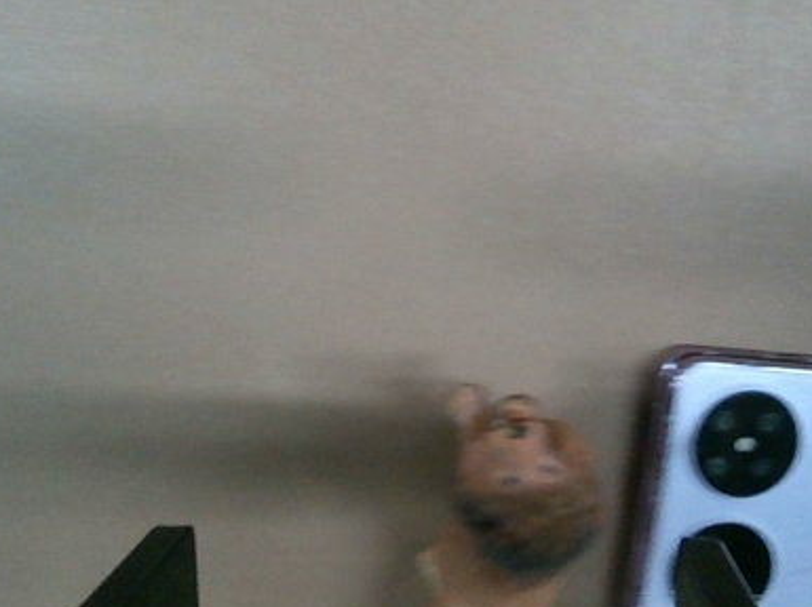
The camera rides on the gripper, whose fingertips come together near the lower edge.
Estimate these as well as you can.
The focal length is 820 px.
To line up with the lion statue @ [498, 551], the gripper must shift right.
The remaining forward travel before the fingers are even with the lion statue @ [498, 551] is 0.008 m.
